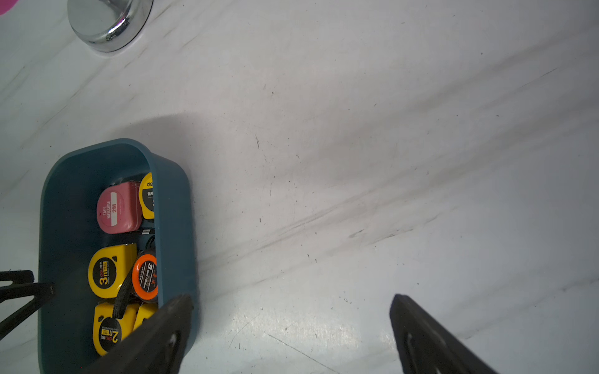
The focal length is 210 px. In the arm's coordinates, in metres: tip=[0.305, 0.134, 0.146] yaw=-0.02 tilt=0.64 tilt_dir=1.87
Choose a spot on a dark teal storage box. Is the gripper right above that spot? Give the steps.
Dark teal storage box: pixel (115, 161)
Going straight down, the gripper lands at: (320, 256)
Offset right in the image ≈ -0.255 m
Offset up in the image ≈ 0.102 m
Image right, in the arm's axes = (cos(yaw), sin(yaw)) = (cos(-0.02), sin(-0.02)) = (1.000, -0.020)
Image up, in the arm's axes = (-sin(yaw), cos(yaw)) = (0.020, 1.000)
Move = offset right · image right + offset up · image up = -0.255 · (1.000, -0.020) + 0.102 · (0.020, 1.000) = (-0.253, 0.107) m
Target = tip + move = (0.305, 0.134) + (-0.253, 0.107) = (0.052, 0.241) m
Distance to move = √((-0.253)² + 0.107²) = 0.275 m
Lined up (within 0.02 m)? 0.275 ≥ 0.02, so no
